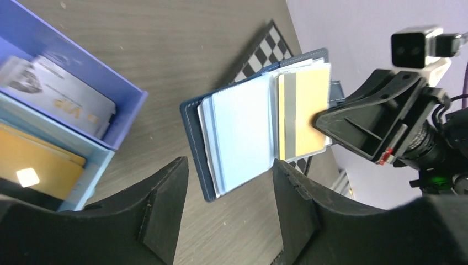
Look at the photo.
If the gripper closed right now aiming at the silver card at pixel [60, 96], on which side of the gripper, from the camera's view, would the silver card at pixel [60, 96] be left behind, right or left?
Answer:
left
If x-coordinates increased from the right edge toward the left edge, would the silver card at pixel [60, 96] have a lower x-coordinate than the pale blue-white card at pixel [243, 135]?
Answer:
no
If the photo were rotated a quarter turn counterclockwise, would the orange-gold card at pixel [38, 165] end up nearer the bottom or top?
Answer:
bottom
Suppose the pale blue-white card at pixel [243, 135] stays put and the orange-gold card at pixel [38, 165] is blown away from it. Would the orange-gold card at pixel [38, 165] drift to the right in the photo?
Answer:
no
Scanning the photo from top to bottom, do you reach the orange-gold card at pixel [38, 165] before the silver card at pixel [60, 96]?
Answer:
no
